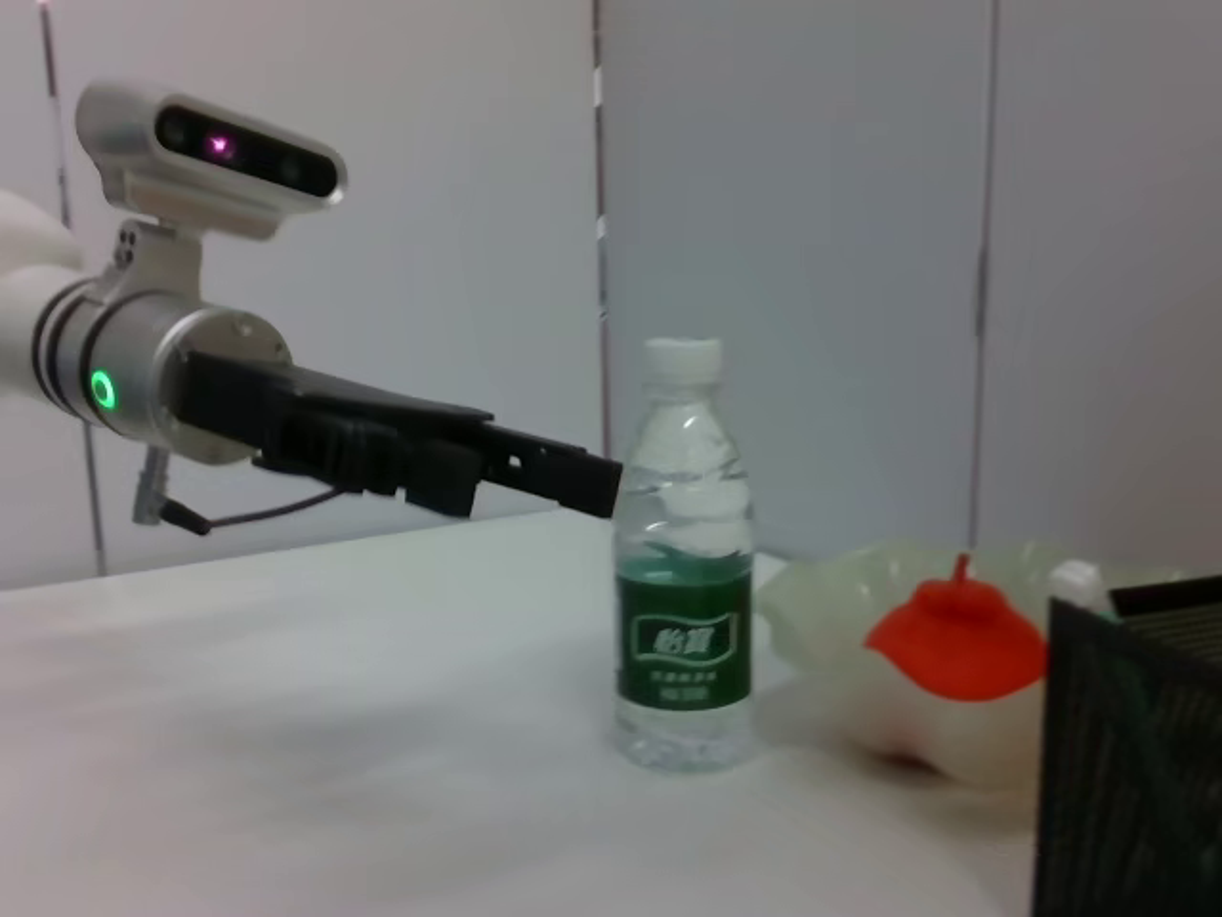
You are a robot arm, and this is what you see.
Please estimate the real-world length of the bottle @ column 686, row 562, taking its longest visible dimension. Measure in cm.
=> Around 17.8 centimeters
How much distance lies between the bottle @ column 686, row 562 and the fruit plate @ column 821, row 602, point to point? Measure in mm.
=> Around 135 millimeters
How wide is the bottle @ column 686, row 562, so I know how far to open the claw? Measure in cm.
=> Around 5.8 centimeters
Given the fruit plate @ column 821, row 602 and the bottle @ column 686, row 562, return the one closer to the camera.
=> The bottle
